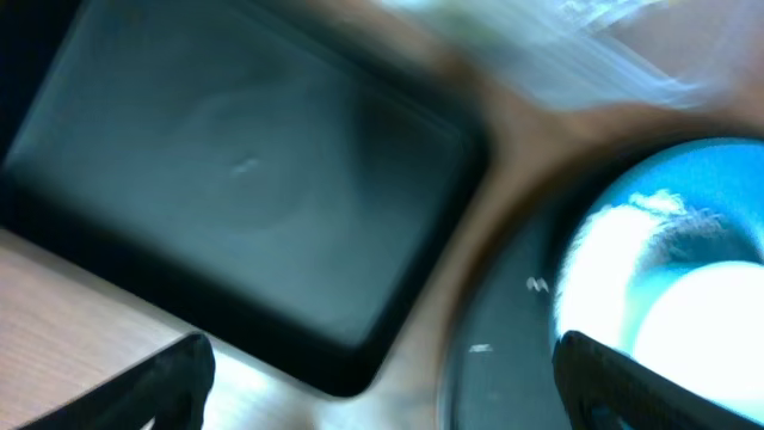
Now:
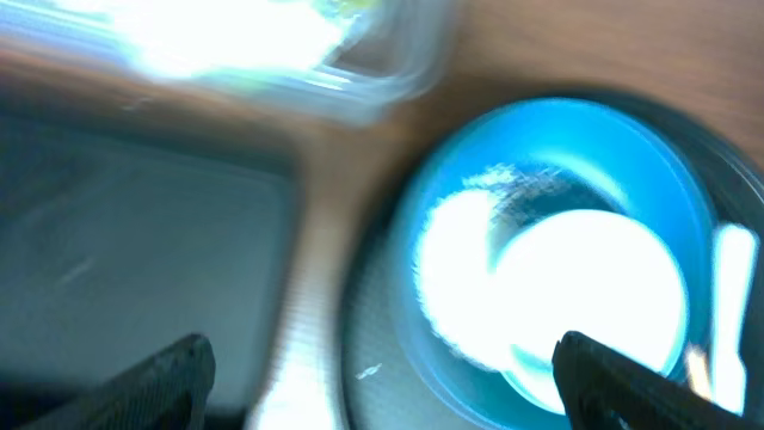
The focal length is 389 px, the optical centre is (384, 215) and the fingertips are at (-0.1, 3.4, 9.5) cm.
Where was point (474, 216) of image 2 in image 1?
[630, 234]
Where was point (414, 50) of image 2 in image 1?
[709, 63]
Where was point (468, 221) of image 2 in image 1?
[624, 237]
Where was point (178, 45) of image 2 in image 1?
out of view
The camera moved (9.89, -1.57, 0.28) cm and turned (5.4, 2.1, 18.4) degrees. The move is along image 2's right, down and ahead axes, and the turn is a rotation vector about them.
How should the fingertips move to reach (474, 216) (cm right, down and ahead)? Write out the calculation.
In image 1: (630, 234)
Lens distortion: small
Without the rotation = (630, 234) rotated by (-5.4, -2.1, -18.4) degrees = (610, 195)
Disparity in x = 610 - 474 = 136 px
Pixels from centre = 610 - 384 = 226 px
Depth = (focal length × move right - pixels from centre × move ahead) / disparity = (389 × 9.89 - 226 × 0.28) / 136 = (3847.21 - 63.28) / 136 = 3783.93 / 136 = 27.8 cm
Right of the camera = (x - centre x) × depth / focal length = (474 - 384) × 27.8 / 389 = 6.4 cm
Down from the camera = (y - centre y) × depth / focal length = (216 - 215) × 27.8 / 389 = 0.1 cm
Offset = (right, down, depth) - fingertips = (6.4, 0.1, 27.8) - (-0.1, 3.4, 9.5) = (6.5, -3.3, 18.3) cm
Would the fingertips close on that exact spot? no
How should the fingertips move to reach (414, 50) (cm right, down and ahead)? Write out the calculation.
In image 1: (709, 63)
Lens distortion: small
Without the rotation = (709, 63) rotated by (-5.4, -2.1, -18.4) degrees = (619, 22)
Disparity in x = 619 - 414 = 205 px
Pixels from centre = 619 - 384 = 235 px
Depth = (focal length × move right - pixels from centre × move ahead) / disparity = (389 × 9.89 - 235 × 0.28) / 205 = (3847.21 - 65.8) / 205 = 3781.41 / 205 = 18.4 cm
Right of the camera = (x - centre x) × depth / focal length = (414 - 384) × 18.4 / 389 = 1.4 cm
Down from the camera = (y - centre y) × depth / focal length = (50 - 215) × 18.4 / 389 = -7.8 cm
Offset = (right, down, depth) - fingertips = (1.4, -7.8, 18.4) - (-0.1, 3.4, 9.5) = (1.5, -11.2, 8.9) cm
Would the fingertips close on that exact spot? no
